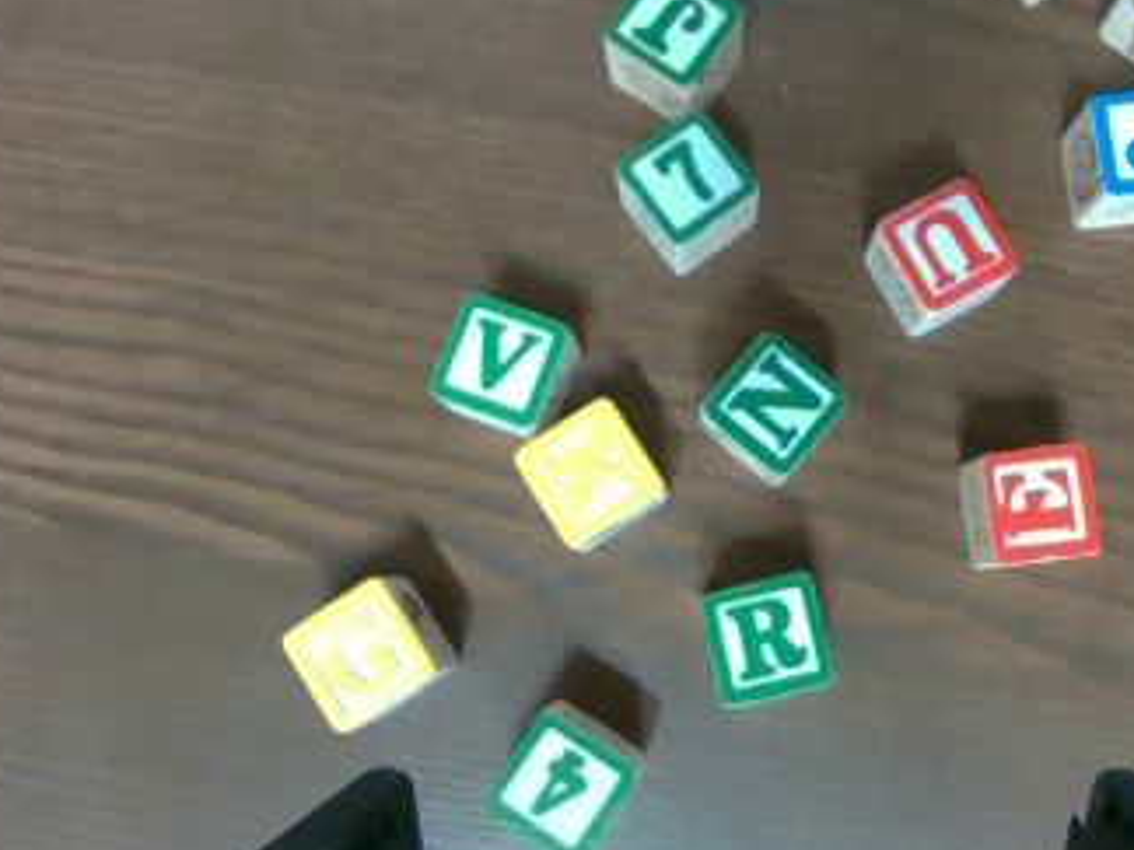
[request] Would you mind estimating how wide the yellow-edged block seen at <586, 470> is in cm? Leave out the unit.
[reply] 3.0
